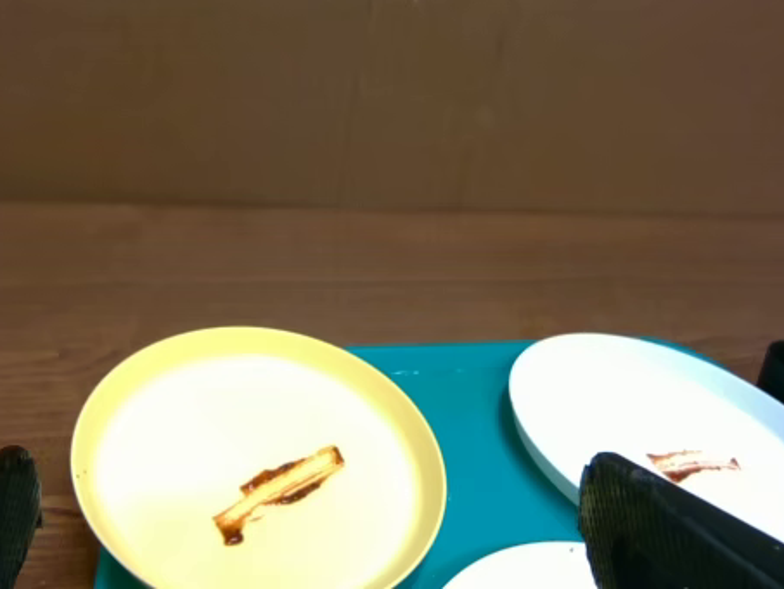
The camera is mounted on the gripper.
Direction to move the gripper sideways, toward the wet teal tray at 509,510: right.
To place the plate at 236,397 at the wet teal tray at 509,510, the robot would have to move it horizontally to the right in the image.
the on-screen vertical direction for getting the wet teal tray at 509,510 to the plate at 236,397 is up
